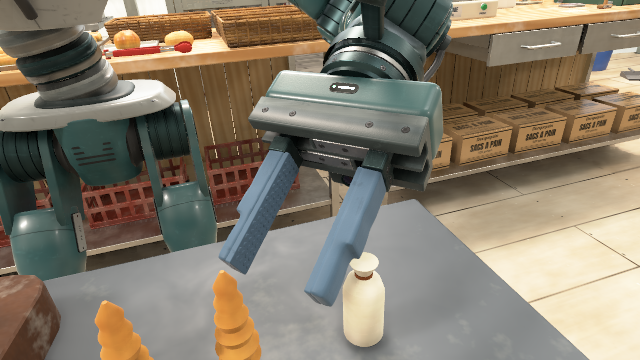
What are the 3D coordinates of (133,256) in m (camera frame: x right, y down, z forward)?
(-0.863, 0.354, 1.770)

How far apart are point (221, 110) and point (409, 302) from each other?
190.6 cm

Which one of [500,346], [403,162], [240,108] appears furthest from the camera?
[240,108]

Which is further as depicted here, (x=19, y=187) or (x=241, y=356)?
(x=19, y=187)

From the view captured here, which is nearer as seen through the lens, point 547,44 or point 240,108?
point 547,44

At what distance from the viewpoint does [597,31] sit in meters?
1.713

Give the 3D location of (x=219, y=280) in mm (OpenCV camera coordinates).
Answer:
(-42, 42, 159)

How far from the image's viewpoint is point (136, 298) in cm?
33.9

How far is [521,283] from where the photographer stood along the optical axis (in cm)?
150.1

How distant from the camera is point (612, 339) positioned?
1261 millimetres

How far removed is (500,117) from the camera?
2.067 metres

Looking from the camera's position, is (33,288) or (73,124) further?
(73,124)

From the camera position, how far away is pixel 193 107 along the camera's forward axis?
201.1 cm

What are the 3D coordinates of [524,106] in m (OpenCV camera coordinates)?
(1.200, -0.431, 2.245)

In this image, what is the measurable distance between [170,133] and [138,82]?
13.6cm

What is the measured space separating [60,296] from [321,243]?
9.62 inches

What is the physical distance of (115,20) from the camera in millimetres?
1603

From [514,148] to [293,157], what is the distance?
205.2cm

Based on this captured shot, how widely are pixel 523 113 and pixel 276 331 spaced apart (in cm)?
219.3

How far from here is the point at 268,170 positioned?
9.12 inches

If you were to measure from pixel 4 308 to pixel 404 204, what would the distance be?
0.379 m

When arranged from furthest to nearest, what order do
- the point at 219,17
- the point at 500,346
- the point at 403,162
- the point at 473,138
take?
the point at 473,138 → the point at 219,17 → the point at 500,346 → the point at 403,162

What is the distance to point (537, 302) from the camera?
4.638 ft
